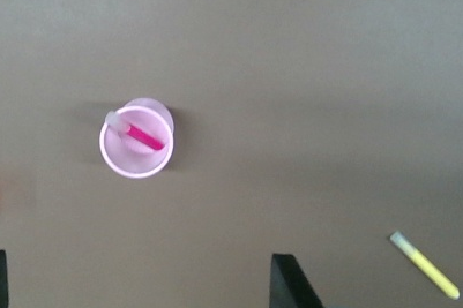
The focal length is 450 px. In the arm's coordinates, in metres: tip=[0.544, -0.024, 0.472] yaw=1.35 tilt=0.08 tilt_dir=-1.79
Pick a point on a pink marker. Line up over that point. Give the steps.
Pink marker: at (113, 119)
Where the gripper would land: (188, 125)
Offset right in the picture ≈ -0.086 m
Offset up in the picture ≈ 0.022 m
Picture right, in the arm's axes = (cos(yaw), sin(yaw)) = (cos(1.35), sin(1.35)) = (0.219, 0.976)
Picture up, in the arm's axes = (-sin(yaw), cos(yaw)) = (-0.976, 0.219)
Move = offset right × picture right + offset up × picture up = -0.086 × (0.219, 0.976) + 0.022 × (-0.976, 0.219) = (-0.040, -0.079) m
Target = tip + move = (0.544, -0.024) + (-0.040, -0.079) = (0.504, -0.103) m
Length of the move = √((-0.040)² + (-0.079)²) = 0.089 m
Lined up already (within 0.02 m)? 0.089 ≥ 0.02, so no
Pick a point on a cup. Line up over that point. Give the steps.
Cup: at (129, 158)
Where the gripper would land: (188, 125)
Offset right in the picture ≈ -0.079 m
Offset up in the picture ≈ -0.039 m
Picture right, in the arm's axes = (cos(yaw), sin(yaw)) = (cos(1.35), sin(1.35)) = (0.219, 0.976)
Picture up, in the arm's axes = (-sin(yaw), cos(yaw)) = (-0.976, 0.219)
Move = offset right × picture right + offset up × picture up = -0.079 × (0.219, 0.976) + (-0.039) × (-0.976, 0.219) = (0.021, -0.086) m
Target = tip + move = (0.544, -0.024) + (0.021, -0.086) = (0.565, -0.110) m
Length of the move = √(0.021² + (-0.086)²) = 0.089 m
Lined up already (within 0.02 m)? 0.089 ≥ 0.02, so no
